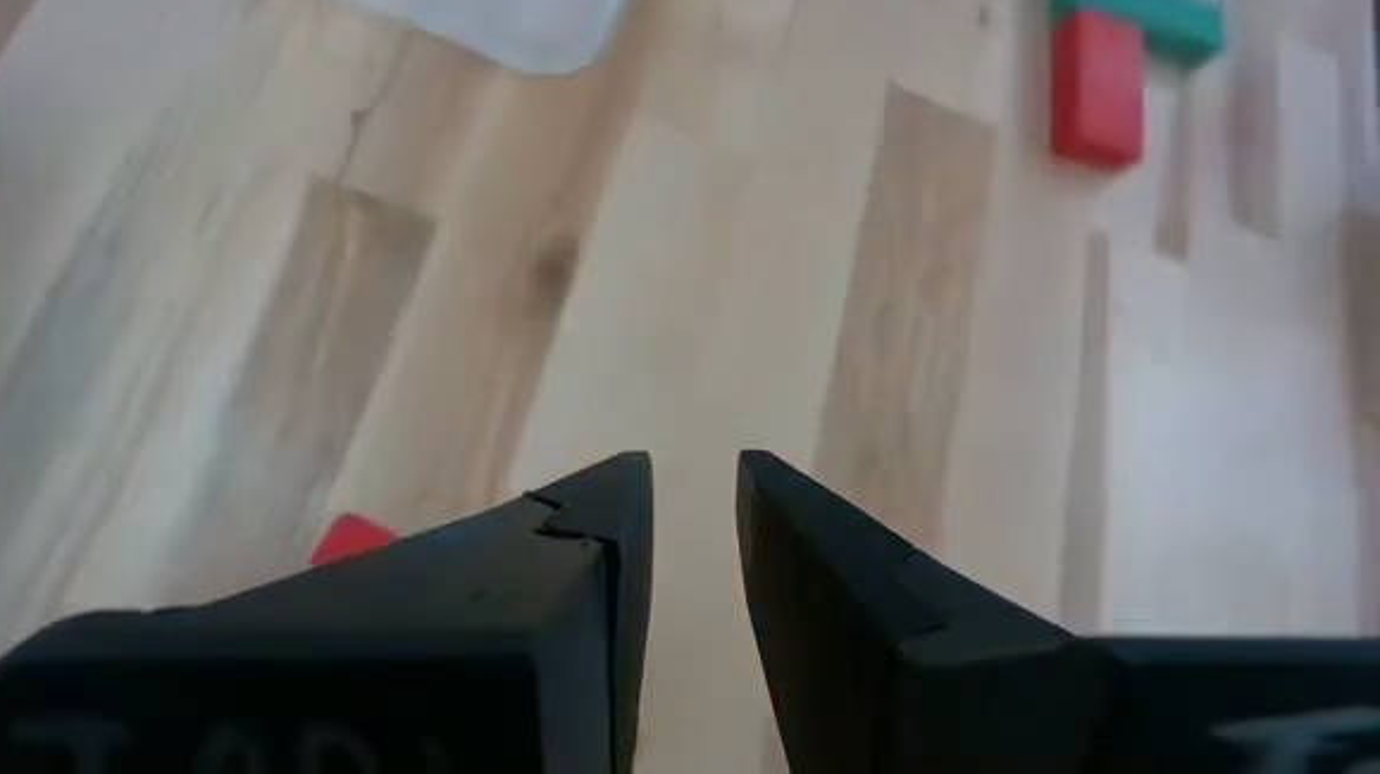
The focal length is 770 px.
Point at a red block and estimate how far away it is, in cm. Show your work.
Position in the image: (1097, 39)
Edges: (1054, 89), (1145, 89)
Apparent span = 1145 − 1054 = 91 px
Real span ≈ 3.5 cm
Distance = focal length × real span / apparent span = 770 × 3.5 / 91 = 29.6 cm
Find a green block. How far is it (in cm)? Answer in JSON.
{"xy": [1176, 15], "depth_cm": 32.0}
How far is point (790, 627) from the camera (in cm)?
8.0
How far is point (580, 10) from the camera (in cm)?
26.7
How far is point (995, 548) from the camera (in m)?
0.244
